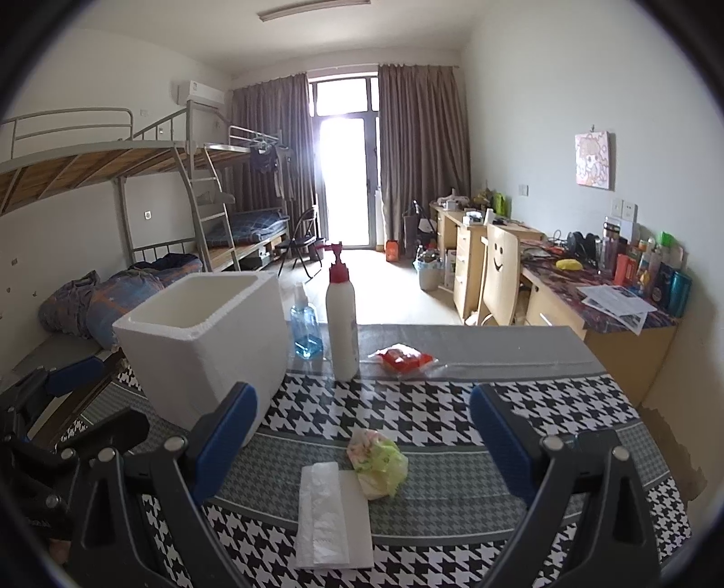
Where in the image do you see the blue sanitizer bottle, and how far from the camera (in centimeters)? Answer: (305, 326), 43.4 cm
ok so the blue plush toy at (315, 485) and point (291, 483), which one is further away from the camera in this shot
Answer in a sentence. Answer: I don't see the blue plush toy anywhere in the frame.
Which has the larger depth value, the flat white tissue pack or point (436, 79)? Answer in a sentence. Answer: Of the flat white tissue pack and point (436, 79), the one farther from the camera is point (436, 79).
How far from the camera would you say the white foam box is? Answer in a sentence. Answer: From the viewpoint of this photo, the white foam box is 22.4 cm away.
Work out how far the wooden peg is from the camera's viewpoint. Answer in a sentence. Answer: I can't find the wooden peg in this picture.
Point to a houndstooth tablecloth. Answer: (407, 407)
